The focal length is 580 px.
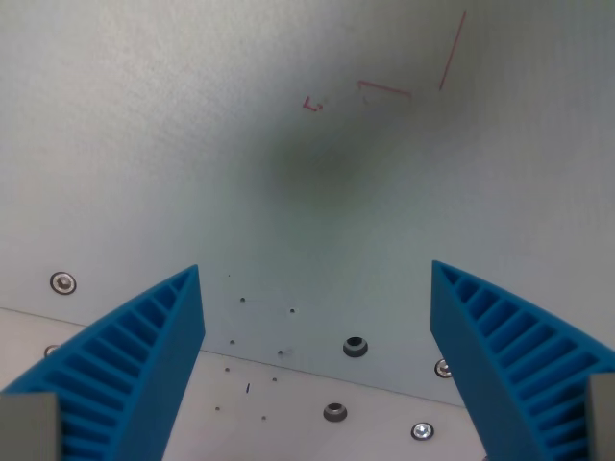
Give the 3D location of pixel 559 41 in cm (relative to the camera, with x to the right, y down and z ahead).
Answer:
(15.6, -12.6, 36.6)

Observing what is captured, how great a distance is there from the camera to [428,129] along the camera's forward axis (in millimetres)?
395

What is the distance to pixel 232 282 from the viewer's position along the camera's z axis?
1.494ft

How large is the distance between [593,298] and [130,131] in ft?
1.210

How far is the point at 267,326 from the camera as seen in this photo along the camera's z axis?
474 mm

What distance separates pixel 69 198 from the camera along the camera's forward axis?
1.387 ft

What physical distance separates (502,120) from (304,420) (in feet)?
0.995

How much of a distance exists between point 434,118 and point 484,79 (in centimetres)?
3.9

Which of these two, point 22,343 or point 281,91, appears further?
point 22,343

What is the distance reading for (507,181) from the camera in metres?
0.413

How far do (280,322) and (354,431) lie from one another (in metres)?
0.136

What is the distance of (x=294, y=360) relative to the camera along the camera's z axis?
1.609ft

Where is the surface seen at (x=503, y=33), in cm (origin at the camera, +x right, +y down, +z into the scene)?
(12.0, -13.0, 36.3)

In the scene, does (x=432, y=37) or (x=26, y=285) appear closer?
(x=432, y=37)

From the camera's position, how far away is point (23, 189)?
1.376 ft

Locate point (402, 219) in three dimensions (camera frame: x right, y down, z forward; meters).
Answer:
(0.069, -0.018, 0.430)

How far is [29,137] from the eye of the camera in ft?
1.321

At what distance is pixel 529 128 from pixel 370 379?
241 mm

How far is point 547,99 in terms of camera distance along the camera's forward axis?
1.261 ft

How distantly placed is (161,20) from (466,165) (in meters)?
0.223
